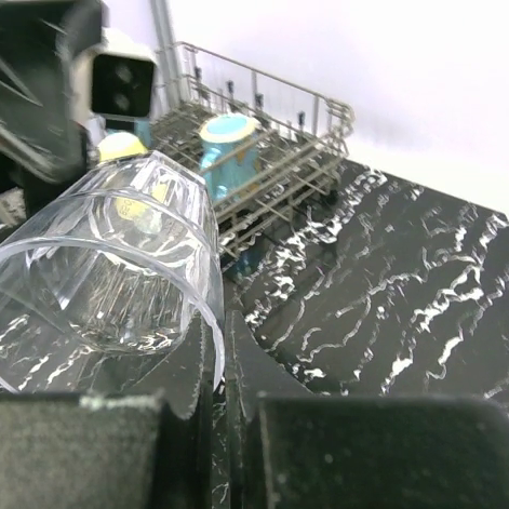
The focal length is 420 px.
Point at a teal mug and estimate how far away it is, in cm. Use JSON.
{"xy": [226, 132], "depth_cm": 62.0}
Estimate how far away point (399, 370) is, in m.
0.505
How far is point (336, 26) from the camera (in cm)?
69.5
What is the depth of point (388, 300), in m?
0.575
